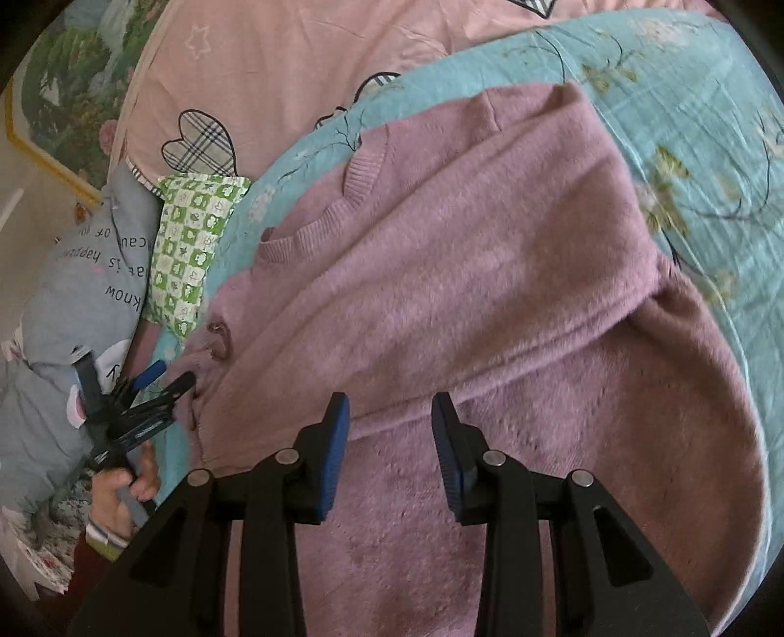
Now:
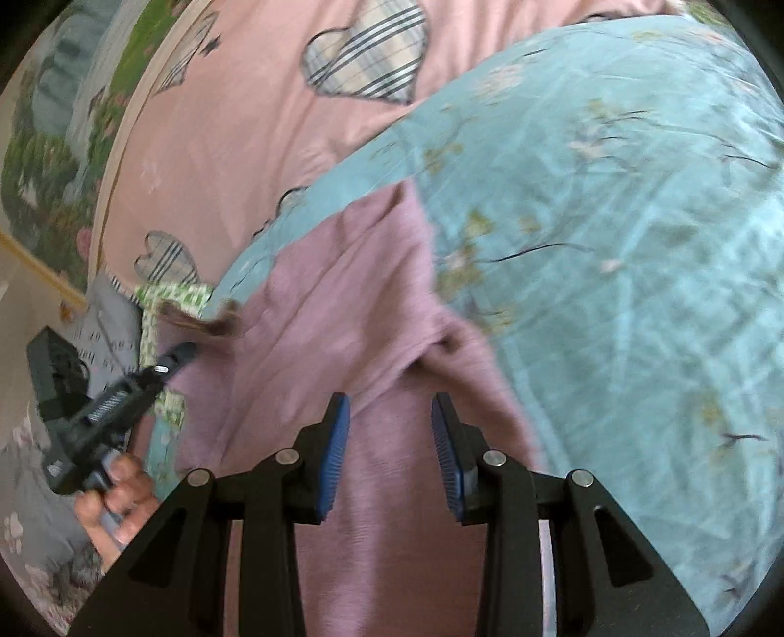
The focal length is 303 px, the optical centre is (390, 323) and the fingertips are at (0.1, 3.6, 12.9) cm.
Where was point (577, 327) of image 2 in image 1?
out of view
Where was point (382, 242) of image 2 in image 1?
[552, 140]
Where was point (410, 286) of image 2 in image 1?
[618, 204]
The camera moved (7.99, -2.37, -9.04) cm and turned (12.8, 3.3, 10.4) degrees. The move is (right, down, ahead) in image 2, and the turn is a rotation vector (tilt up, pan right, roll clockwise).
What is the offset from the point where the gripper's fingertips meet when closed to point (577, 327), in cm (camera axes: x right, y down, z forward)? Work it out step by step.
Match in image 1: out of view, so can't triangulate
Estimated depth ≈ 14.0 cm
Right of the camera ≈ 10.1 cm
Down from the camera ≈ 0.2 cm
From the fingertips = (right, down, depth) − fingertips = (10.1, 0.2, 14.0) − (0.1, 3.6, 12.9) = (10.0, -3.4, 1.1) cm
Between the fingers? no
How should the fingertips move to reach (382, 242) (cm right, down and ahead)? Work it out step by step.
Match in image 1: (552, 140)
Lens distortion: too large to triangulate
Estimated depth ≈ 25.6 cm
Right of the camera ≈ -0.7 cm
Down from the camera ≈ -7.1 cm
From the fingertips = (right, down, depth) − fingertips = (-0.7, -7.1, 25.6) − (0.1, 3.6, 12.9) = (-0.8, -10.7, 12.7) cm
Between the fingers? no
